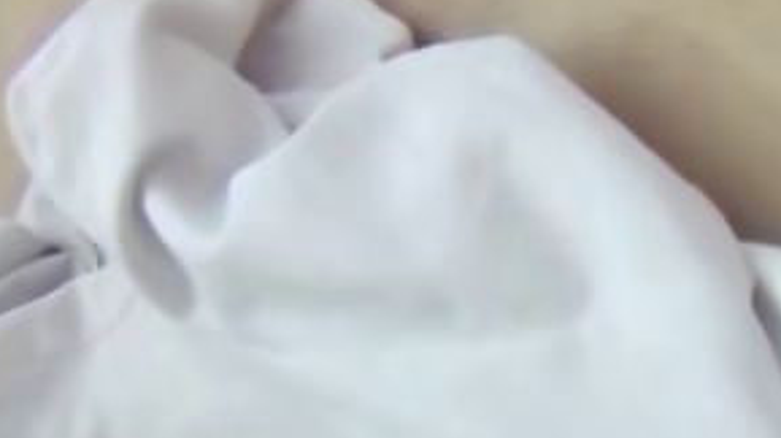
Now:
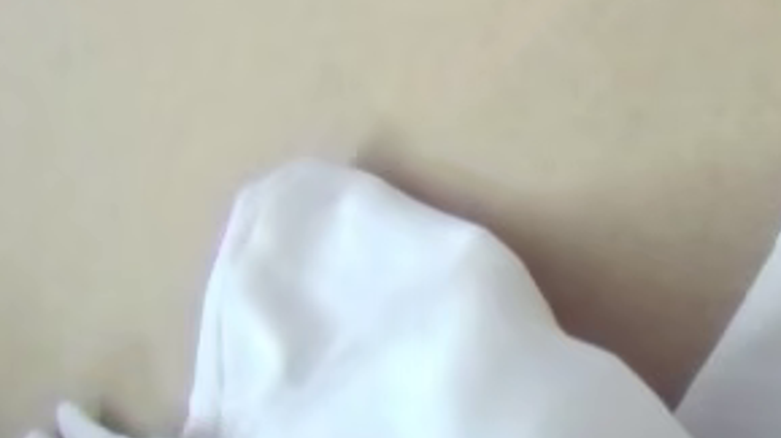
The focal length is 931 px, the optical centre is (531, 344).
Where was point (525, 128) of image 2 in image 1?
out of view
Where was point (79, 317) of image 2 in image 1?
out of view
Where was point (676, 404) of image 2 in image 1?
out of view
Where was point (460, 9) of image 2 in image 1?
out of view
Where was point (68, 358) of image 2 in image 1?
out of view
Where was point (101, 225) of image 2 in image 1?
out of view
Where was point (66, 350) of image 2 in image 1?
out of view
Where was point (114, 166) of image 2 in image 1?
out of view
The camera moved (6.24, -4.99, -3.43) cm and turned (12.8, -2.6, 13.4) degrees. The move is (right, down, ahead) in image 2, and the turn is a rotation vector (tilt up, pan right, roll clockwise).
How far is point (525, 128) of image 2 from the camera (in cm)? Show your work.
In image 1: out of view, so can't triangulate
Depth: about 25.6 cm
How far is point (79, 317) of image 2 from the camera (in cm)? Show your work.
In image 1: out of view, so can't triangulate
Depth: about 42.5 cm
